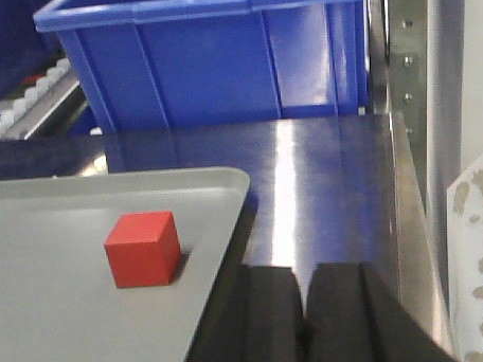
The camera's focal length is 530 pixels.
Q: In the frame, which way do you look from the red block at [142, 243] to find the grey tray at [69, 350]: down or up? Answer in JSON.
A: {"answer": "down"}
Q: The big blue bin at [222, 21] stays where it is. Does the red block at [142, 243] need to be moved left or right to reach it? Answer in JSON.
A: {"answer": "right"}
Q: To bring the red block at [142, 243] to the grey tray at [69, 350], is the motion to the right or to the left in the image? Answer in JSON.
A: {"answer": "left"}
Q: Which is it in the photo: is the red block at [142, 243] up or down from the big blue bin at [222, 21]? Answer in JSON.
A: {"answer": "down"}
